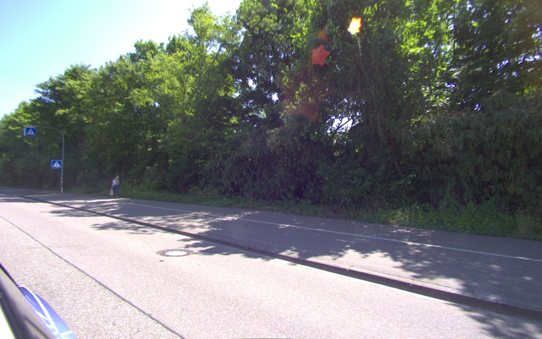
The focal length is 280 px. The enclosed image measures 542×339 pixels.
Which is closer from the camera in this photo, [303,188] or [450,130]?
[450,130]

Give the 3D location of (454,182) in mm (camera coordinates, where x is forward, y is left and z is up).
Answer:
(8942, -5961, -436)

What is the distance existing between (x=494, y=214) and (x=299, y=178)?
7766 millimetres

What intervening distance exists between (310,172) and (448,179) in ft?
18.3

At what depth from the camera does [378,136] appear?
1077 cm

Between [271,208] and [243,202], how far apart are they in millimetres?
2148

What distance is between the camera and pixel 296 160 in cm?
1258

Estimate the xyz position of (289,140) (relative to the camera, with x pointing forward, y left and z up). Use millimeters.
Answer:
(12442, -998, 1215)

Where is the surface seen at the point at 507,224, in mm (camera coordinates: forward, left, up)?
(7146, -6103, -1382)

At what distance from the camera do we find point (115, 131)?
23192 mm

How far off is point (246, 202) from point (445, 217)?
749cm

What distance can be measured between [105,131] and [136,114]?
9.48 ft

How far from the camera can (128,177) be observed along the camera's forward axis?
80.3 ft

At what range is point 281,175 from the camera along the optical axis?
521 inches

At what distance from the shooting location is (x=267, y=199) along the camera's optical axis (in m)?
14.0

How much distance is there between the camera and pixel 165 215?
11.7 m

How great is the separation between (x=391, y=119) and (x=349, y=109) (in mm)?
2769

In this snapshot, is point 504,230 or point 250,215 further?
point 250,215

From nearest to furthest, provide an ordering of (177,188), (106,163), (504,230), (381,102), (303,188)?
(504,230)
(381,102)
(303,188)
(177,188)
(106,163)

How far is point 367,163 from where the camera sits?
10992mm

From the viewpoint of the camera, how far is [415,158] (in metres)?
9.83

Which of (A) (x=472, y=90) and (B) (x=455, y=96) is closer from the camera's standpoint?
(A) (x=472, y=90)

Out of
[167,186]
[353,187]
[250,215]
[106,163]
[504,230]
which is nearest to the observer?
[504,230]
